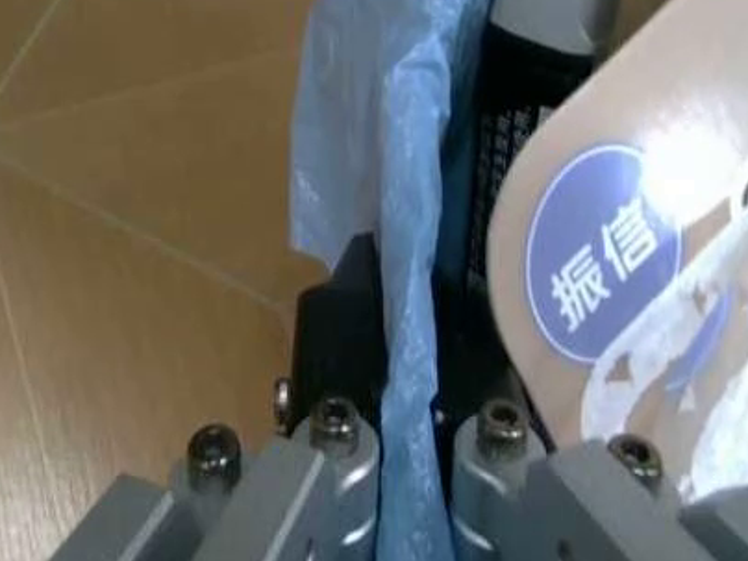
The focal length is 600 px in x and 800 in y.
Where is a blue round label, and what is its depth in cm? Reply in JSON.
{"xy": [604, 254], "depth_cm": 8.0}
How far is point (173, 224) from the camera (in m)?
0.375
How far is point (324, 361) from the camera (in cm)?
10.0
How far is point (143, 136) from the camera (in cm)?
39.0
